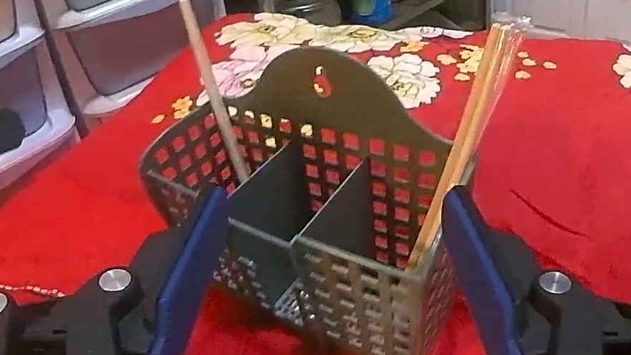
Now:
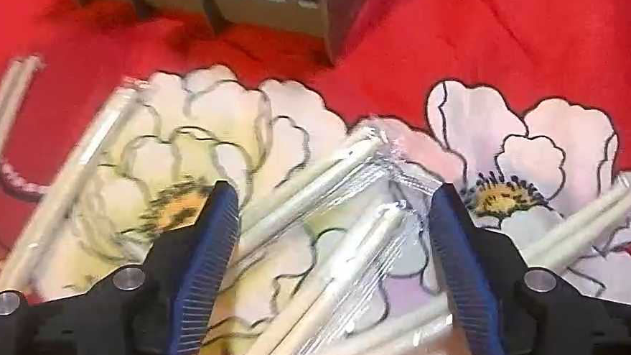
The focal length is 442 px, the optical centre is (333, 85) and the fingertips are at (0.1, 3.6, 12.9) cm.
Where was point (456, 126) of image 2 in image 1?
out of view
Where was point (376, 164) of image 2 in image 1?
out of view
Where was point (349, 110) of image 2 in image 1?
out of view
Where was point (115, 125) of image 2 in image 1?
out of view
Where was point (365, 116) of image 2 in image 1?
out of view
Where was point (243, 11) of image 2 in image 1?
[351, 350]
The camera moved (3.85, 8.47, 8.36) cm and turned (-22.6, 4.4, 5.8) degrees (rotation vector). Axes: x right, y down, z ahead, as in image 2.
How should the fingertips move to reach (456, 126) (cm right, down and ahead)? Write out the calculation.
Same point in image 1: out of view, so can't triangulate
Estimated depth ≈ 13.7 cm
Right of the camera = (x - centre x) · depth / focal length = (456 - 333) · 13.7 / 442 = 3.8 cm
Down from the camera = (y - centre y) · depth / focal length = (126 - 85) · 13.7 / 442 = 1.3 cm
From the fingertips = (right, down, depth) - fingertips = (3.8, 1.3, 13.7) - (0.1, 3.6, 12.9) = (3.7, -2.3, 0.8) cm
Between the fingers? no
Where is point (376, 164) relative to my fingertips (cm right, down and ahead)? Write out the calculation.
Same point in image 1: out of view, so can't triangulate
Estimated depth ≈ 13.4 cm
Right of the camera = (x - centre x) · depth / focal length = (376 - 333) · 13.4 / 442 = 1.3 cm
Down from the camera = (y - centre y) · depth / focal length = (164 - 85) · 13.4 / 442 = 2.4 cm
From the fingertips = (right, down, depth) - fingertips = (1.3, 2.4, 13.4) - (0.1, 3.6, 12.9) = (1.2, -1.2, 0.5) cm
Between the fingers? maybe
